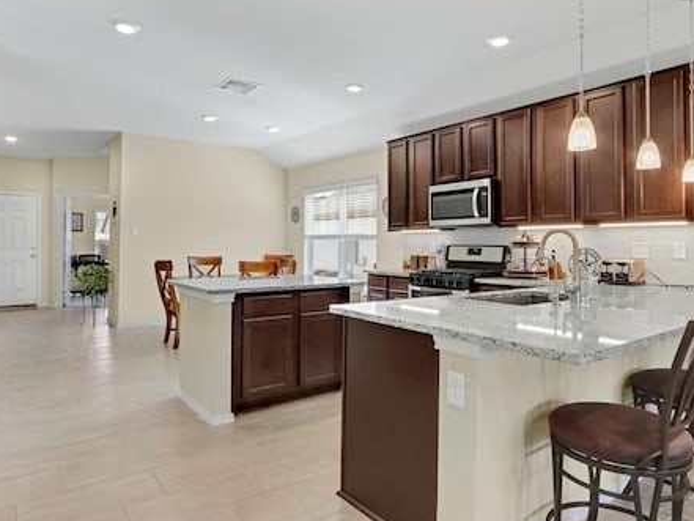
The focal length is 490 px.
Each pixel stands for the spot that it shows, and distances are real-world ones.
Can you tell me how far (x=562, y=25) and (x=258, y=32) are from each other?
7.05ft

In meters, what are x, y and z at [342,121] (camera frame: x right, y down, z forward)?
(-0.06, -1.72, 5.92)

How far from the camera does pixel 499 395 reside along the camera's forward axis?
1745mm

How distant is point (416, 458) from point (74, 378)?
11.6 ft

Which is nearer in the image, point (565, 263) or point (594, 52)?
point (594, 52)

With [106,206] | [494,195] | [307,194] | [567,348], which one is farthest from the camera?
[106,206]

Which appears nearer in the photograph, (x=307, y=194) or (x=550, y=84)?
(x=550, y=84)

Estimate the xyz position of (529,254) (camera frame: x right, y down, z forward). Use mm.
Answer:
(1715, -66, 4563)

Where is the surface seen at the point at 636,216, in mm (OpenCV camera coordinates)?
(2133, -330, 3572)

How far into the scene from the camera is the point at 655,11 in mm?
3055

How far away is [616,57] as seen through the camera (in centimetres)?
343

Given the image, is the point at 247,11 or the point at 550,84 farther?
the point at 550,84

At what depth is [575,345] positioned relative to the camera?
1.43 meters

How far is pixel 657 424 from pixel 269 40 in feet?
11.2

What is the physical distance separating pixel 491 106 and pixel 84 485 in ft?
13.7

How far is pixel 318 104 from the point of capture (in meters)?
5.31

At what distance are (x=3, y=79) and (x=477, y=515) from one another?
557 cm

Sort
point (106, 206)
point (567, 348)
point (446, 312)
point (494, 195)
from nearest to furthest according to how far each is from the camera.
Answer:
1. point (567, 348)
2. point (446, 312)
3. point (494, 195)
4. point (106, 206)

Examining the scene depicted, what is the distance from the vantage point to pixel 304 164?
7.73 m

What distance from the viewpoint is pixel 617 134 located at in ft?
12.0

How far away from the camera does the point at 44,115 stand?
5898 mm

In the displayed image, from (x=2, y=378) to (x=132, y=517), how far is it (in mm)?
2932

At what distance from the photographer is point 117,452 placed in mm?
2804
